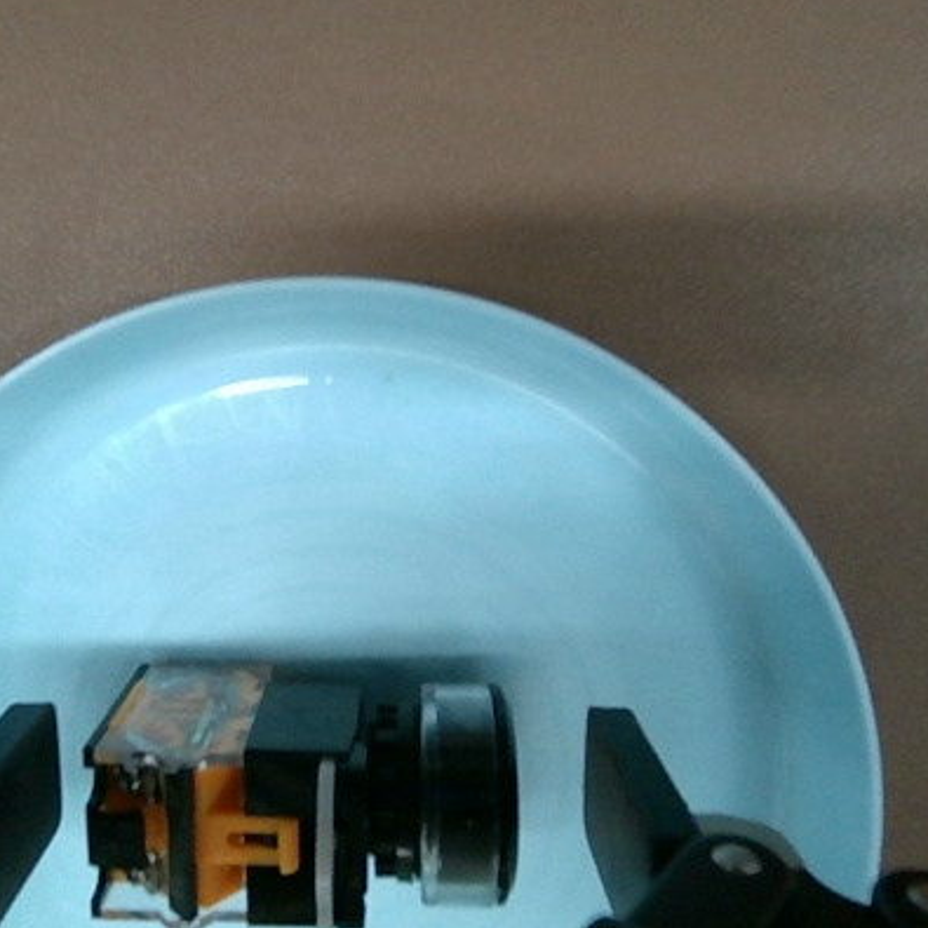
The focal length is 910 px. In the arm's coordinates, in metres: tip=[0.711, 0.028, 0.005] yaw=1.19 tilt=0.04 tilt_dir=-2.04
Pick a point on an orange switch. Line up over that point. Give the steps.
Orange switch: pixel (290, 795)
Going straight down, the gripper lands at: (321, 758)
Offset right in the picture ≈ -0.002 m
Offset up in the picture ≈ 0.008 m, ignoring height (the point only appears below the landing spot because of the viewpoint)
Picture right, in the arm's axes = (cos(yaw), sin(yaw)) = (cos(1.19), sin(1.19)) = (0.372, 0.928)
Picture up, in the arm's axes = (-sin(yaw), cos(yaw)) = (-0.928, 0.372)
Move = offset right × picture right + offset up × picture up = -0.002 × (0.372, 0.928) + 0.008 × (-0.928, 0.372) = (-0.008, 0.001) m
Target = tip + move = (0.711, 0.028) + (-0.008, 0.001) = (0.703, 0.029) m
Length of the move = √((-0.008)² + 0.001²) = 0.008 m
Lined up before the move (within 0.02 m)? 0.008 < 0.02, so yes
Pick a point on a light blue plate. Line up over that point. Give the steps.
Light blue plate: pixel (325, 426)
Going straight down, the gripper lands at: (321, 758)
Offset right in the picture ≈ 0.002 m
Offset up in the picture ≈ 0.061 m
Picture right, in the arm's axes = (cos(yaw), sin(yaw)) = (cos(1.19), sin(1.19)) = (0.372, 0.928)
Picture up, in the arm's axes = (-sin(yaw), cos(yaw)) = (-0.928, 0.372)
Move = offset right × picture right + offset up × picture up = 0.002 × (0.372, 0.928) + 0.061 × (-0.928, 0.372) = (-0.056, 0.025) m
Target = tip + move = (0.711, 0.028) + (-0.056, 0.025) = (0.655, 0.053) m
Length of the move = √((-0.056)² + 0.025²) = 0.061 m
Lined up before the move (within 0.02 m)? 0.061 ≥ 0.02, so no
